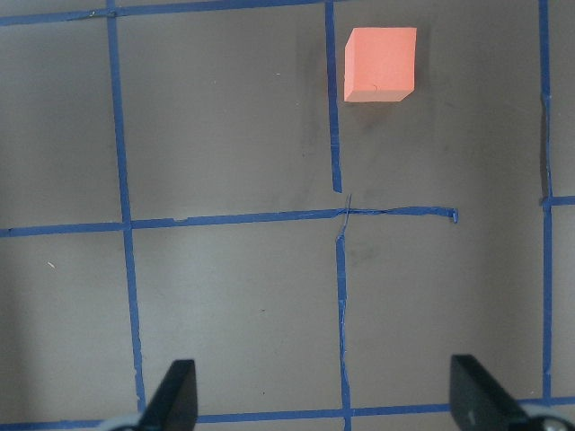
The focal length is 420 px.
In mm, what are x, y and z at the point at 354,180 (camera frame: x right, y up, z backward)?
(75, 41, -475)

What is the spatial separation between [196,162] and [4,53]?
24.8cm

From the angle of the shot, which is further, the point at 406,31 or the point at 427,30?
the point at 427,30

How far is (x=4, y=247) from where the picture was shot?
485 millimetres

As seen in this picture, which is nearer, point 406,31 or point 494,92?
point 406,31

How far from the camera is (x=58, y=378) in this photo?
1.633ft

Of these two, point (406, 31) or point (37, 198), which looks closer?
point (406, 31)

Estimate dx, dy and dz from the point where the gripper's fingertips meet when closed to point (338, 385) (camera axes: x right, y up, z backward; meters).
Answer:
(0.047, -0.142, -0.334)

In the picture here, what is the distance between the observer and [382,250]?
48.1 cm

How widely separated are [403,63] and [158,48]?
0.267m

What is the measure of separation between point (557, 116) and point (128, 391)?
0.591 m

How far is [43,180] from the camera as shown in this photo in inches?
18.82

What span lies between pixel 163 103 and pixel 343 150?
0.209m

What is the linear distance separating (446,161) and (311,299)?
8.71 inches

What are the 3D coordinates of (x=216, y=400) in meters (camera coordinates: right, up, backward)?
(-0.086, -0.220, -0.498)

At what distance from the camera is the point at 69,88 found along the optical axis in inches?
18.46

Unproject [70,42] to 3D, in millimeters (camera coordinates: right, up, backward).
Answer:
(-244, 196, -465)

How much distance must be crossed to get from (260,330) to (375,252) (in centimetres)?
16.3

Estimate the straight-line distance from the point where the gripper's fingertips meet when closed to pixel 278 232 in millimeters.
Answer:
323

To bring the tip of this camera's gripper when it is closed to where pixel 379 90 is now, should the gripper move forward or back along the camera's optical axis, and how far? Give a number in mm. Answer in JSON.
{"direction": "forward", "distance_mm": 251}

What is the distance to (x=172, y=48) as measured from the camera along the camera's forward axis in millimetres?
464

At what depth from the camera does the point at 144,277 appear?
486 millimetres

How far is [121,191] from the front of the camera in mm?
478

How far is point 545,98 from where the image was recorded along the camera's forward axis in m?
0.464

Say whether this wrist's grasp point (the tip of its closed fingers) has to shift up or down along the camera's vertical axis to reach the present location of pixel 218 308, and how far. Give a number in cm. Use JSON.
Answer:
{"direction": "down", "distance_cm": 4.9}
